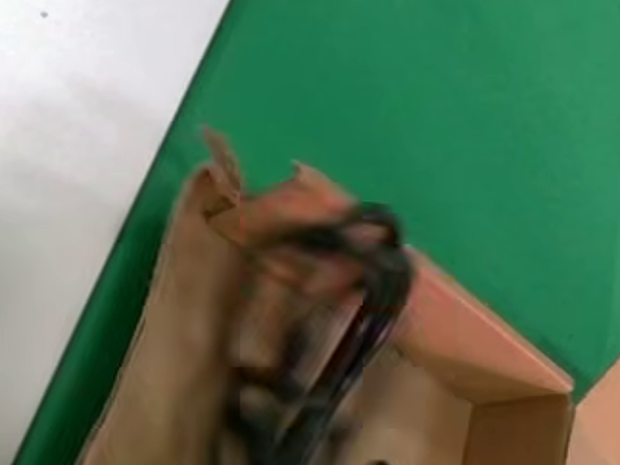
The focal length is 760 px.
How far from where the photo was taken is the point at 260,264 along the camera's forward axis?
0.905 ft

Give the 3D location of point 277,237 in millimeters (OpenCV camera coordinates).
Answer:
(-11, 2, 260)

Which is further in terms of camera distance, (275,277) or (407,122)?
(407,122)

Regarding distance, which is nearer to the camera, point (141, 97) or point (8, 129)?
point (8, 129)

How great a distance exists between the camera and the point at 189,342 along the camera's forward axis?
0.831 feet

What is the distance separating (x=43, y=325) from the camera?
229 millimetres

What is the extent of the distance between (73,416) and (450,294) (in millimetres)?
133

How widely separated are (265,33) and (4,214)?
0.428 feet

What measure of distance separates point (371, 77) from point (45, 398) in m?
0.201

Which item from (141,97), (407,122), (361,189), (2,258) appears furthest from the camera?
(407,122)

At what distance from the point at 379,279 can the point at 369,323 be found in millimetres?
15

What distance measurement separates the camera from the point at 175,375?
0.813 feet

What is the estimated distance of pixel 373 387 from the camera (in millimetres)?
308

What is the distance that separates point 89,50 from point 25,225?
64 mm

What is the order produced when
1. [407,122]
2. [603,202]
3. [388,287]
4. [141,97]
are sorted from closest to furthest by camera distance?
[388,287]
[141,97]
[407,122]
[603,202]

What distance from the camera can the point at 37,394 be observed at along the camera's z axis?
224mm

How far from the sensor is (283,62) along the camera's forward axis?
311 mm

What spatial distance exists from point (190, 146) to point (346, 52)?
0.321 feet

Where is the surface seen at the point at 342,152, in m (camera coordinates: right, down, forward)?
(0.014, -0.034, 0.325)

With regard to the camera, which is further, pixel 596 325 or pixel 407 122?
pixel 596 325

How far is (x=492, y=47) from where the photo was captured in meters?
0.420

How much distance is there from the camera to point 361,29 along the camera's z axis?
0.347 metres

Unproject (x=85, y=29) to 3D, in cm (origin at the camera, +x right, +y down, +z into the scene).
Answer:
(-7.3, -6.6, 25.7)
